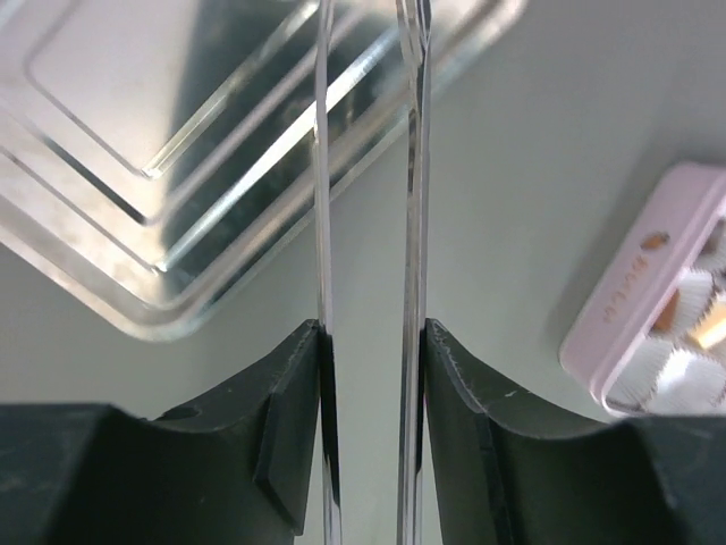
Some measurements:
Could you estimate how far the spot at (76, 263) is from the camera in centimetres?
28.6 cm
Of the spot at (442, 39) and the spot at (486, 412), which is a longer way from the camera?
the spot at (442, 39)
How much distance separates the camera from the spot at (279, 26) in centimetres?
25.8 cm
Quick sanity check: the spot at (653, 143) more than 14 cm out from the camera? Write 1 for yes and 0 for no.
1
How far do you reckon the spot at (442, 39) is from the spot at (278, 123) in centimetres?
11.3 cm
